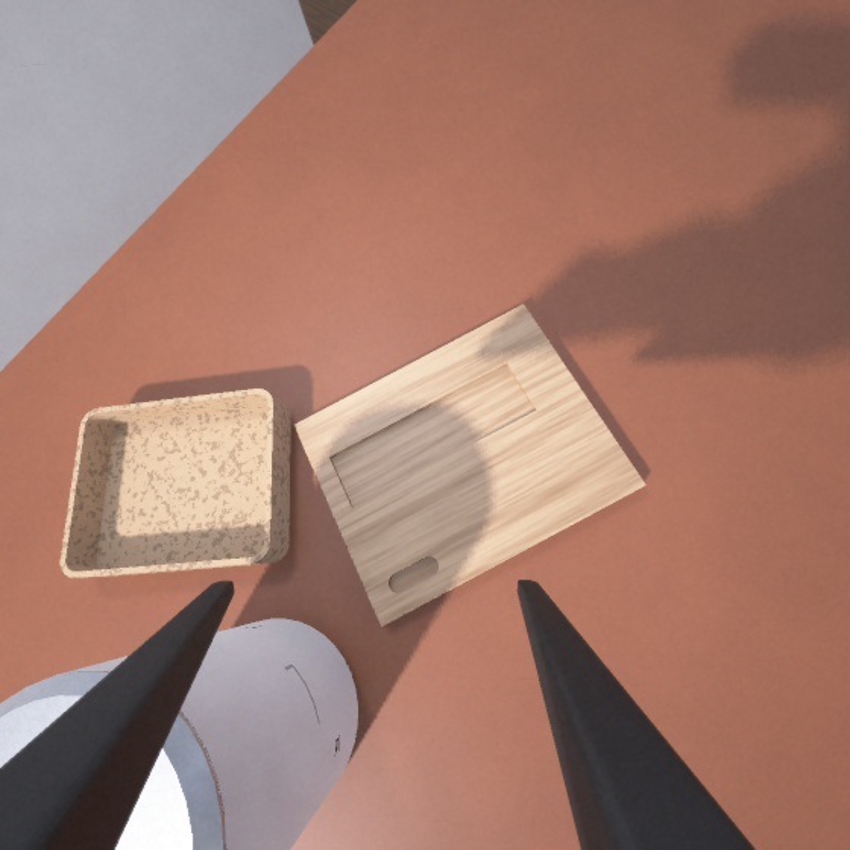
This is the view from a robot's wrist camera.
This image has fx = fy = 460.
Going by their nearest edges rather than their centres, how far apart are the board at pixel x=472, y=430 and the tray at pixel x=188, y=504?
about 0.5 centimeters
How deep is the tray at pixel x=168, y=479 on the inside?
about 1.8 centimeters
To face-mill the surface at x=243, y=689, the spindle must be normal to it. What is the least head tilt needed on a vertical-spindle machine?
about 90 deg
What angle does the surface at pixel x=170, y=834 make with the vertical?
about 90 deg
